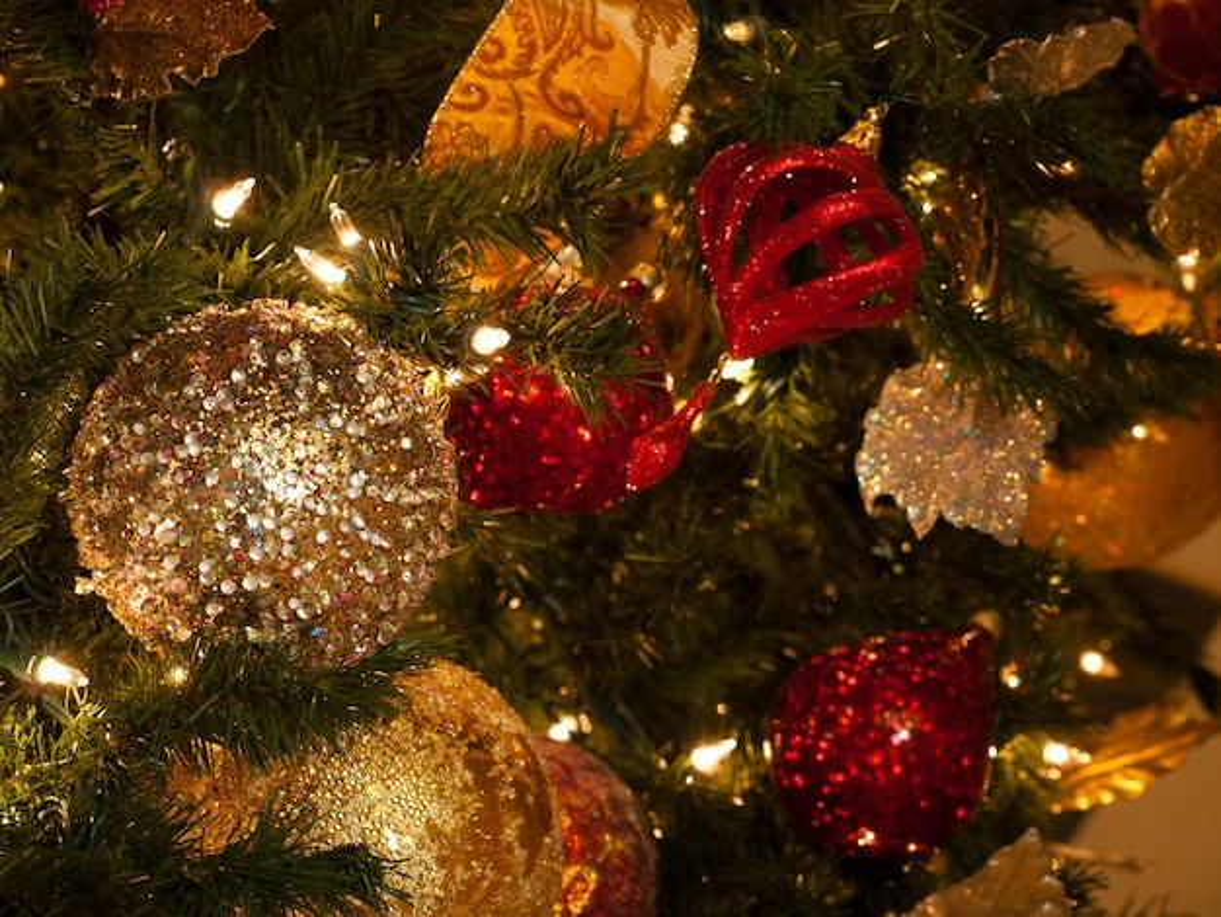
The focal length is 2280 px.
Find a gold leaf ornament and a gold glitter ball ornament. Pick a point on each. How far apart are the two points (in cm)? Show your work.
Gold leaf ornament: pixel (1058, 59), depth ≈ 72.5 cm
Gold glitter ball ornament: pixel (264, 484), depth ≈ 58.7 cm
Difference across the image ≈ 26.7 cm
Depth difference = 72.5 − 58.7 = 13.8 cm
Total distance = √(difference across the image² + depth difference²) = √(26.7² + 13.8²) = 30.1 cm
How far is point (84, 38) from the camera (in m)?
0.645
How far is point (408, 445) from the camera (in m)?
0.605
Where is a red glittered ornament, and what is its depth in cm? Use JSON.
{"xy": [564, 439], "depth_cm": 69.2}
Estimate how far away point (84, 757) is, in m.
0.586
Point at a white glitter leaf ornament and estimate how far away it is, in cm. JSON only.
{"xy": [950, 455], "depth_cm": 76.7}
